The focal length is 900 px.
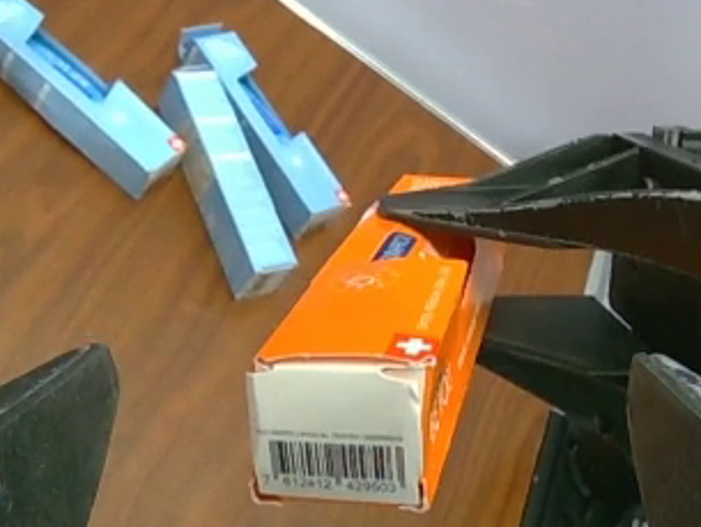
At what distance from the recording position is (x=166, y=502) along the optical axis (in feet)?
1.66

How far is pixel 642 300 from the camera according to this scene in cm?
26.5

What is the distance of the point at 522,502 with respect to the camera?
61.5cm

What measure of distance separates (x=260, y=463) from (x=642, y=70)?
0.66 m

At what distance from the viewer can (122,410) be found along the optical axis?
1.706ft

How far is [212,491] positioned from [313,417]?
36.3cm

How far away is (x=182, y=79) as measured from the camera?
24.07 inches

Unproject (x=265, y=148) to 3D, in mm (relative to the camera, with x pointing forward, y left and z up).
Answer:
(624, 58, 80)

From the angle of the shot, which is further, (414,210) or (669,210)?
(414,210)

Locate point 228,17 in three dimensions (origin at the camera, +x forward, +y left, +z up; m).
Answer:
(0.719, 0.097, 0.198)

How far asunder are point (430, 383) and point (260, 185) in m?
0.43

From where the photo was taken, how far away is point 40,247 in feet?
1.79

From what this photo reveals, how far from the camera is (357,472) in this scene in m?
0.18

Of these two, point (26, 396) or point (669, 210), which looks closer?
point (26, 396)

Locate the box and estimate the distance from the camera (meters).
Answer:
(357, 360), 0.175 meters

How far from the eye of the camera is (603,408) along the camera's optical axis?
9.67 inches

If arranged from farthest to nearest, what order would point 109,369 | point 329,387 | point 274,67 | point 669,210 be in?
point 274,67
point 669,210
point 329,387
point 109,369

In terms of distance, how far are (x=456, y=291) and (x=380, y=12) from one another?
2.098 ft
